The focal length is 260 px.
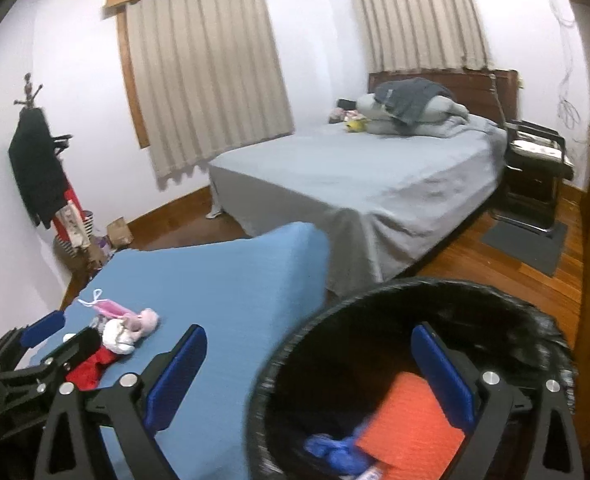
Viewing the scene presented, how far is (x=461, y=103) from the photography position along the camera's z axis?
70.02 inches

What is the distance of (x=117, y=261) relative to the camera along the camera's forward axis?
0.618 m

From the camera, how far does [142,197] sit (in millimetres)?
2211

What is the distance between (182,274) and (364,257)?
511mm

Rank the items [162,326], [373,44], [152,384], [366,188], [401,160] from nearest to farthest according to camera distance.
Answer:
[152,384] → [162,326] → [366,188] → [401,160] → [373,44]

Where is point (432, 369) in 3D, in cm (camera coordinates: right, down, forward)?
(5.3, 5.0, 8.0)

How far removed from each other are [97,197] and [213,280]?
7.817 feet

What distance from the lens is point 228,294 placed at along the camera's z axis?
0.392m

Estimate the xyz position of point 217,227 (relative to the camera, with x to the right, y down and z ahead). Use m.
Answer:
(-0.614, -0.102, 1.963)

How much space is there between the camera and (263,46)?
2.196 meters

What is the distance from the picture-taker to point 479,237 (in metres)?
1.143

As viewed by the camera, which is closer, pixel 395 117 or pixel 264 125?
pixel 395 117

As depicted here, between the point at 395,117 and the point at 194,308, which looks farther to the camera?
the point at 395,117

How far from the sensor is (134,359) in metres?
0.296

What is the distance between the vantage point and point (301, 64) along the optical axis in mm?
2598

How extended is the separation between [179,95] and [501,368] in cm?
273.4

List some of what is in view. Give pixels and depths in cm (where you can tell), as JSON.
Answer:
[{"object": "orange cloth", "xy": [408, 431], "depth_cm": 21.4}, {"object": "coat stand", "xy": [38, 160]}, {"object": "black trash bin", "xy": [291, 335], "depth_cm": 28.2}, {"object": "grey bed", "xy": [350, 176], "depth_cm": 88.4}]

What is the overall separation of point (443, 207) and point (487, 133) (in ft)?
3.567
